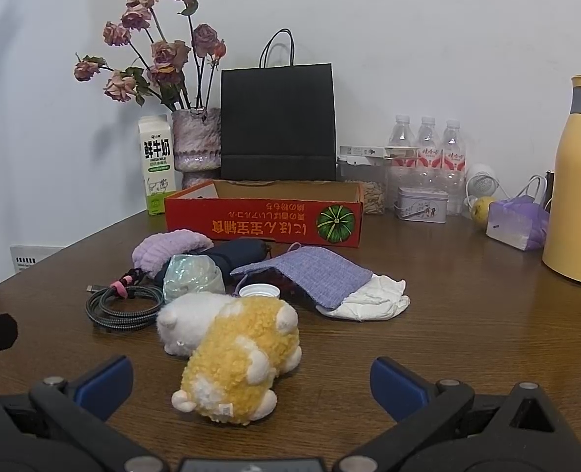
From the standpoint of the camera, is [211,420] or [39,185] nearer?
[211,420]

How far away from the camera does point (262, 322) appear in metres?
0.239

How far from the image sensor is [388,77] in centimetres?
79.6

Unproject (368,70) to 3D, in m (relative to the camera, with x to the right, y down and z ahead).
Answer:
(0.192, -0.399, 0.801)

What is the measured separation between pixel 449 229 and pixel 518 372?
46.1 centimetres

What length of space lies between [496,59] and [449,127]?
0.791 ft

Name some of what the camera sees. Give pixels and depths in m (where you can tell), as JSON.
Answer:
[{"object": "white cap", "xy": [259, 290]}, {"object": "purple cloth", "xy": [303, 273], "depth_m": 0.368}, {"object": "plush toy", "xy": [237, 351], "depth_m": 0.207}, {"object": "bench", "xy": [472, 311], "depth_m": 0.360}, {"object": "clear bag", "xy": [193, 277]}, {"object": "white rag", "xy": [370, 300], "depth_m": 0.349}]

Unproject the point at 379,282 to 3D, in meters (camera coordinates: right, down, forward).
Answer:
(0.102, 0.051, 0.405)

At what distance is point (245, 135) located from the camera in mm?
787

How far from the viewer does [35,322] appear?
1.063 ft

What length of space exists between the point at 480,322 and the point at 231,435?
27.6cm

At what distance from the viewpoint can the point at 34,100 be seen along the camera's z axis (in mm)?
965

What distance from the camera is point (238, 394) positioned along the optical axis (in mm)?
195

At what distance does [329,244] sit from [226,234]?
0.166 m

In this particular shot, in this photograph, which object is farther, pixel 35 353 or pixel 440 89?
pixel 440 89

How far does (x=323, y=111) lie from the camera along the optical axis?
0.734m

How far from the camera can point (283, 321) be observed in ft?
0.796
